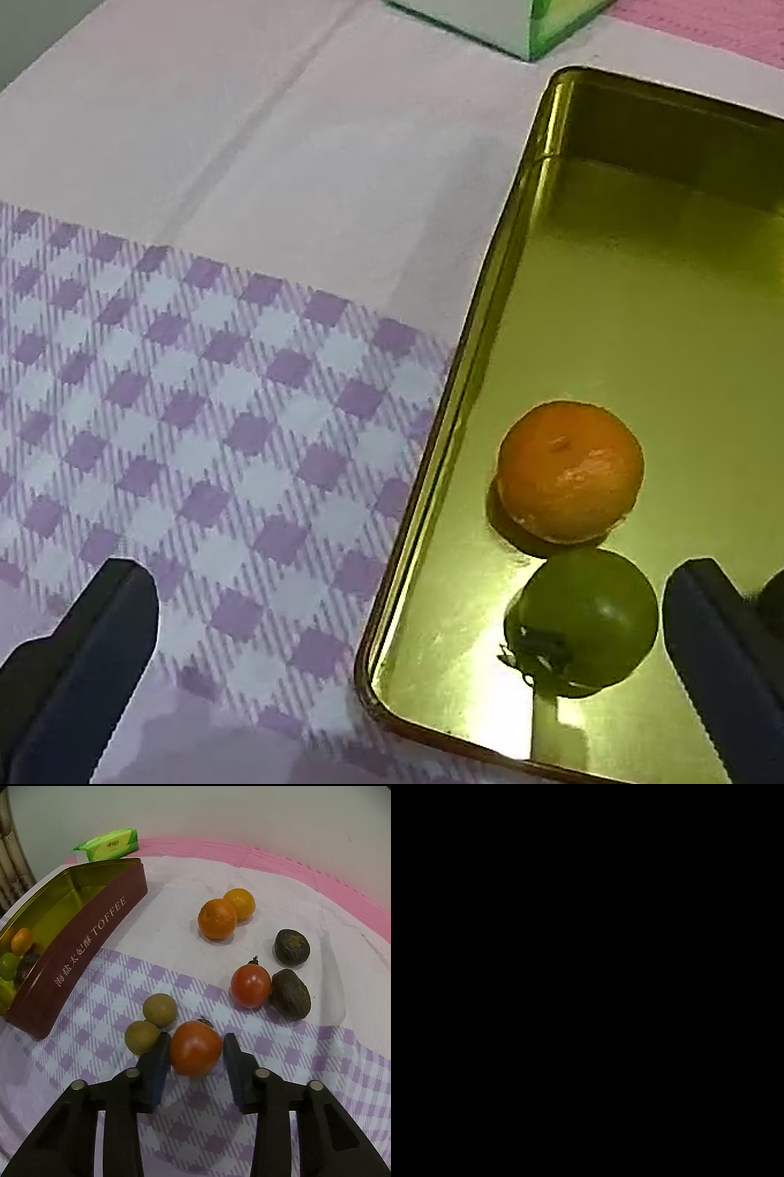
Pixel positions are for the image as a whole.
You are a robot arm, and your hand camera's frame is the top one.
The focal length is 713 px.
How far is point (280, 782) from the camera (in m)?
0.167
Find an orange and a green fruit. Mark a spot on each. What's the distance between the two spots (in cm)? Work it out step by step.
Orange: pixel (572, 473), depth ≈ 18.1 cm
Green fruit: pixel (584, 622), depth ≈ 16.0 cm
Difference in the image plane ≈ 3.4 cm
Depth difference = 18.1 − 16.0 = 2.1 cm
Straight-line distance = √(difference in the image plane² + depth difference²) = √(3.4² + 2.1²) = 4.0 cm
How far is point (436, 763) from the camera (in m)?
0.170
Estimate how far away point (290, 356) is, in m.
0.235
